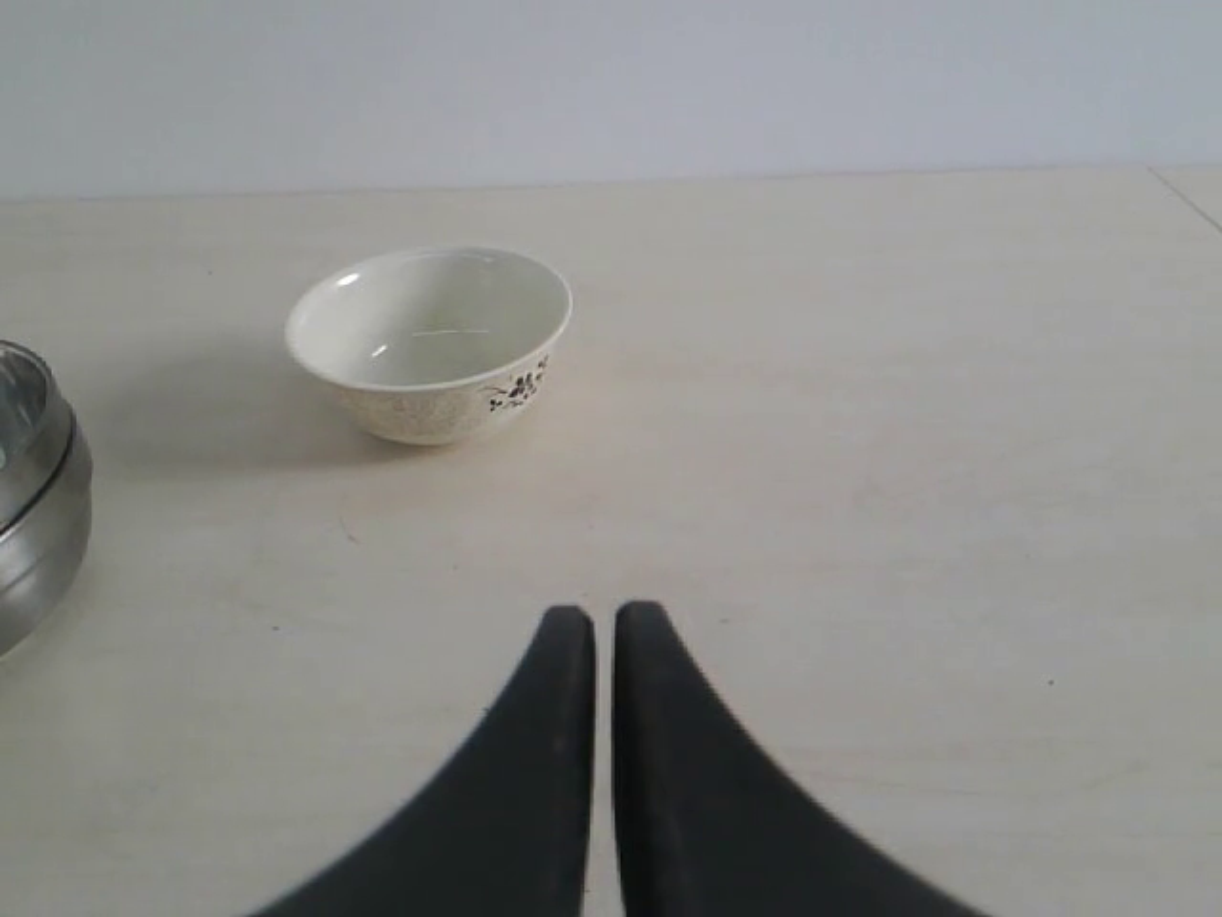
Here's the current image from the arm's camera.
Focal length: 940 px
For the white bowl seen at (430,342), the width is 11.0 centimetres.
